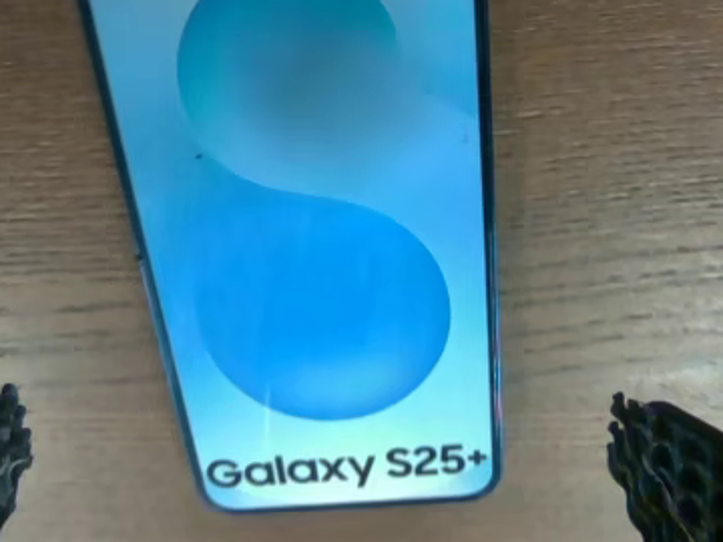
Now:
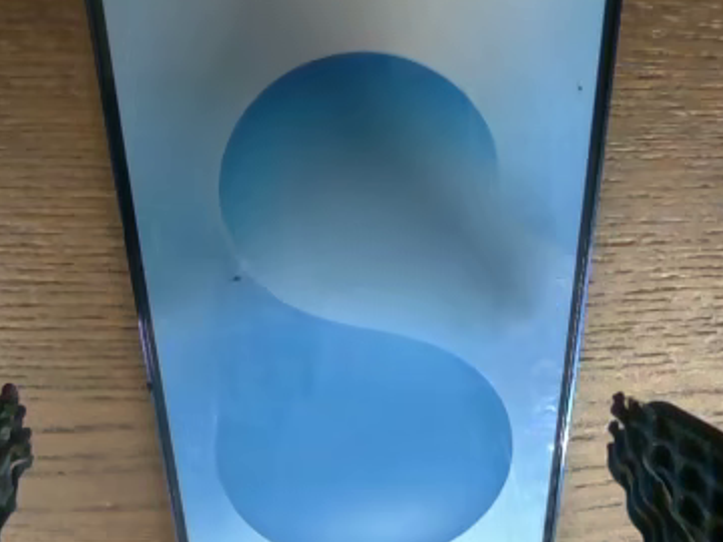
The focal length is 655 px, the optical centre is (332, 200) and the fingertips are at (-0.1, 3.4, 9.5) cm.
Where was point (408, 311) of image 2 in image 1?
[344, 177]
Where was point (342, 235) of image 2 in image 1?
[282, 112]
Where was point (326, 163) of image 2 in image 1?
[261, 50]
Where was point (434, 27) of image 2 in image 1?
out of view
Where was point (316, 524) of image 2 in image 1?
[291, 384]
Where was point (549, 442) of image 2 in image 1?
[480, 296]
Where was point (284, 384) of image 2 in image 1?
[250, 252]
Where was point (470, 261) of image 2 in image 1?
[389, 128]
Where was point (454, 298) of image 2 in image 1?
[381, 162]
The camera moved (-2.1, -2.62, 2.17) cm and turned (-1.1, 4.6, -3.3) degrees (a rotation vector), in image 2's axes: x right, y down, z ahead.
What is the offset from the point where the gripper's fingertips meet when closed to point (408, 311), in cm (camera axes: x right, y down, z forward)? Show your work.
Same point in image 1: (344, 177)
Lens distortion: small
With the camera's turn undone = (344, 177) rotated by (1.1, -4.6, 3.3) degrees = (293, 164)
Parallax in y = 164 - 311 = -147 px
Pixels from centre = 164 - 200 = -36 px
Depth = (focal length * move down - pixels from centre * move ahead) / parallax = (655 * (-2.62) - (-36) * 2.17) / (-147) = (-1716.1 - (-78.12)) / (-147) = -1637.98 / (-147) = 11.1 cm
Right of the camera = (x - centre x) * depth / focal length = (408 - 332) * 11.1 / 655 = 1.3 cm
Down from the camera = (y - centre y) * depth / focal length = (311 - 200) * 11.1 / 655 = 1.9 cm
Offset = (right, down, depth) - fingertips = (1.3, 1.9, 11.1) - (-0.1, 3.4, 9.5) = (1.4, -1.5, 1.6) cm
Between the fingers? no
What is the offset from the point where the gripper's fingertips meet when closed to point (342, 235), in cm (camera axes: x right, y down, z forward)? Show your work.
Same point in image 1: (282, 112)
Lens distortion: small
With the camera's turn undone = (282, 112) rotated by (1.1, -4.6, 3.3) degrees = (234, 94)
Parallax in y = 94 - 235 = -141 px
Pixels from centre = 94 - 200 = -106 px
Depth = (focal length * move down - pixels from centre * move ahead) / parallax = (655 * (-2.62) - (-106) * 2.17) / (-141) = (-1716.1 - (-230.02)) / (-141) = -1486.08 / (-141) = 10.5 cm
Right of the camera = (x - centre x) * depth / focal length = (342 - 332) * 10.5 / 655 = 0.2 cm
Down from the camera = (y - centre y) * depth / focal length = (235 - 200) * 10.5 / 655 = 0.6 cm
Offset = (right, down, depth) - fingertips = (0.2, 0.6, 10.5) - (-0.1, 3.4, 9.5) = (0.3, -2.8, 1.0) cm
Between the fingers? no
